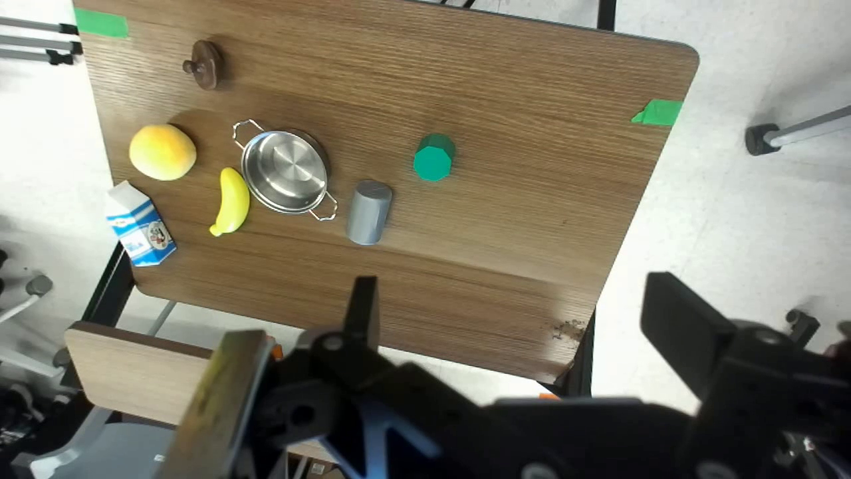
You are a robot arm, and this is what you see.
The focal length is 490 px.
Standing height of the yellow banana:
2.8cm
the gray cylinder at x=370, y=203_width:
4.1cm
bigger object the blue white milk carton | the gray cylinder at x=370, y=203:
the blue white milk carton
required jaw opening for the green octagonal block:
3.7cm
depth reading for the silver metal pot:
56.5cm
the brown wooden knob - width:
3.7cm
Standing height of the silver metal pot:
1.7cm
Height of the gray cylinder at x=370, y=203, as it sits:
5.2cm
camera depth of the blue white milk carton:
60.0cm
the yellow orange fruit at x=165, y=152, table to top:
4.5cm
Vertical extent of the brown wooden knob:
2.8cm
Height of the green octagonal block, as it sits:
4.8cm
